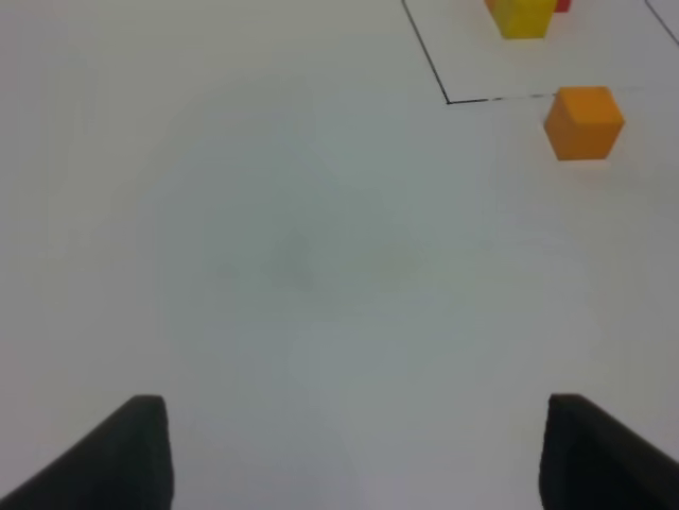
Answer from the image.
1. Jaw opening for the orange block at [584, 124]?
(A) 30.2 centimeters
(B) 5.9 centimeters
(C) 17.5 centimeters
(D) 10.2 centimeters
B
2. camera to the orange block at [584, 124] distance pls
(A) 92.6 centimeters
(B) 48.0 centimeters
B
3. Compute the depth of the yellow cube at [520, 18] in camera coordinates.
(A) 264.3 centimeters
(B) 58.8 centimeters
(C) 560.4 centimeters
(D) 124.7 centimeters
B
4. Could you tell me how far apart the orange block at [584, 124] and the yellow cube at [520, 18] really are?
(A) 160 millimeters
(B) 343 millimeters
A
